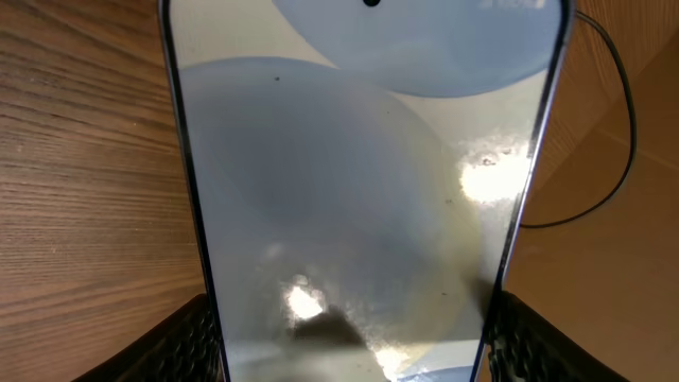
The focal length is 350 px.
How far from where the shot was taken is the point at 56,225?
0.192 meters

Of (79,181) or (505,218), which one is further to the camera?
(79,181)

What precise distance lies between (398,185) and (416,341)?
47 mm

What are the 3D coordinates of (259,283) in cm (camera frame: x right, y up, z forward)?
(-2.0, -2.2, 8.4)

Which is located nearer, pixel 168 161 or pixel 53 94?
pixel 53 94

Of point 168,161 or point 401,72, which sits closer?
point 401,72

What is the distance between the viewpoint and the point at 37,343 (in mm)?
234

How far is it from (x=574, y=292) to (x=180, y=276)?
2.506 feet

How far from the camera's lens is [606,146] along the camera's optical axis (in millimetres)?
700

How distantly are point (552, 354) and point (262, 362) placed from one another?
0.071m

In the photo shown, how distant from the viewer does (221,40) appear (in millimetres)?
62

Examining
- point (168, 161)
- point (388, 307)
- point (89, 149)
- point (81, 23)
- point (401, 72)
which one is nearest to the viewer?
point (401, 72)

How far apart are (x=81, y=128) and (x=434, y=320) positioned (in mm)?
185

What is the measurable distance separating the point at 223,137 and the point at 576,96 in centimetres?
64.0

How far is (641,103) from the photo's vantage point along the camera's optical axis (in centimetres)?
66.9

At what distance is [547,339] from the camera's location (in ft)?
0.220

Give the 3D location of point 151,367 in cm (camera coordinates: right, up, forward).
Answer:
(-3.5, -3.3, 6.3)

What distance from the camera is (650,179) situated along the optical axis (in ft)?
2.126

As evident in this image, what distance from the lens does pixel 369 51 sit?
0.064 m

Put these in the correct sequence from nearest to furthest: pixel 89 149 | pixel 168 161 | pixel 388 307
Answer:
pixel 388 307, pixel 89 149, pixel 168 161

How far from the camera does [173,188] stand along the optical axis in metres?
0.221

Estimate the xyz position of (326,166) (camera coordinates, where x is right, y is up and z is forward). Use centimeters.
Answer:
(-0.3, 0.5, 7.3)

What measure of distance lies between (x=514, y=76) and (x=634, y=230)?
0.799m
